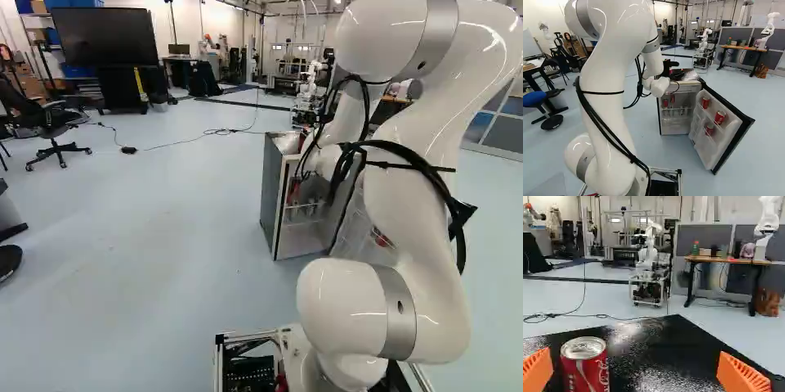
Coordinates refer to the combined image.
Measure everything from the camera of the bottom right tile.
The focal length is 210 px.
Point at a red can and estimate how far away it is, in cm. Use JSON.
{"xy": [587, 384], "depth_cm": 30.8}
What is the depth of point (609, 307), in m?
3.001
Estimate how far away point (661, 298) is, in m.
3.031
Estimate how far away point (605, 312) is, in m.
2.836
